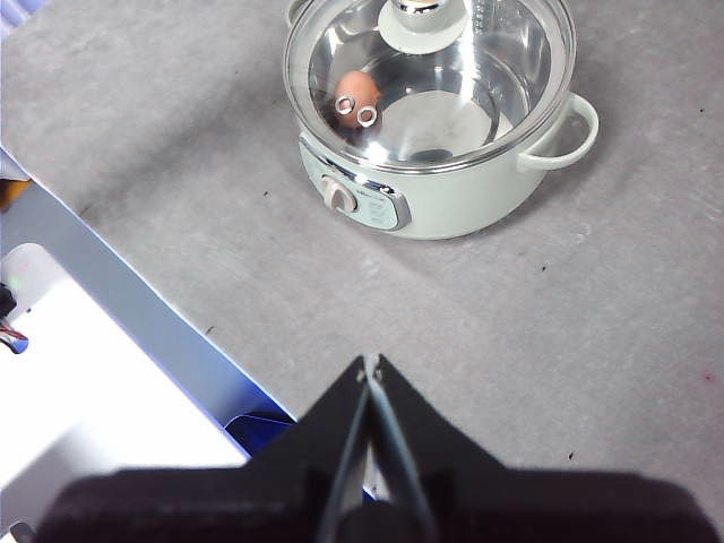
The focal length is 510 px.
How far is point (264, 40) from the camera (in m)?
0.642
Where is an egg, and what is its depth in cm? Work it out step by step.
Position in the image: (358, 93)
Edge pixels: (335, 98), (378, 98)
Size in the image = 378 - 335 = 43 px
Real size: about 3.5 cm
Depth = focal length * real size / size in the image = 510 * 3.5 / 43 = 41.5 cm
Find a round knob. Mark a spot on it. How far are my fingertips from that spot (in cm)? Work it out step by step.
Where the fingertips would meet: pixel (370, 368), depth: about 13.4 cm
Round knob: pixel (341, 198), depth: about 44.3 cm
Forward = object depth - fingertip depth = 44.3 - 13.4 = 30.9 cm
Right of the fingertips: about -2.6 cm
Down from the fingertips: about -8.8 cm
Straight-line distance = sqrt(forward^2 + right^2 + down^2) = sqrt(30.9^2 + (-2.6)^2 + (-8.8)^2) = 32.2 cm
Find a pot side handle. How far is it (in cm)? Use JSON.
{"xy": [579, 106], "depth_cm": 40.5}
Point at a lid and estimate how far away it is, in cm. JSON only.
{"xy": [408, 85], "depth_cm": 55.1}
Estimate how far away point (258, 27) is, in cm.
65.1
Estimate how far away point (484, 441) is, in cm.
43.2
